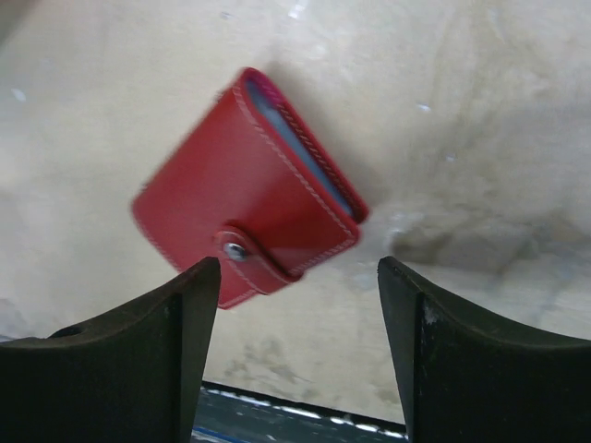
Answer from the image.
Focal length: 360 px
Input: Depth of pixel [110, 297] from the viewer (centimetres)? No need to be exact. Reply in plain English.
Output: In camera coordinates, pixel [110, 297] has a depth of 28 centimetres.
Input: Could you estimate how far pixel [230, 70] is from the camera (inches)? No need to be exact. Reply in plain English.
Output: The estimated depth of pixel [230, 70] from the camera is 6 inches.
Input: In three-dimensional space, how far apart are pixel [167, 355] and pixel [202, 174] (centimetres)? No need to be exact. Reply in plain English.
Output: A string stretched from pixel [167, 355] to pixel [202, 174] would measure 8 centimetres.
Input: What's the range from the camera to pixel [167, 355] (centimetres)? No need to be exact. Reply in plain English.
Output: Pixel [167, 355] sits 9 centimetres from the camera.
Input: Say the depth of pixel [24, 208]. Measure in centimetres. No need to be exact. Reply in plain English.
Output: The camera is separated from pixel [24, 208] by 27 centimetres.
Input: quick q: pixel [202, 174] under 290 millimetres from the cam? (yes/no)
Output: Yes
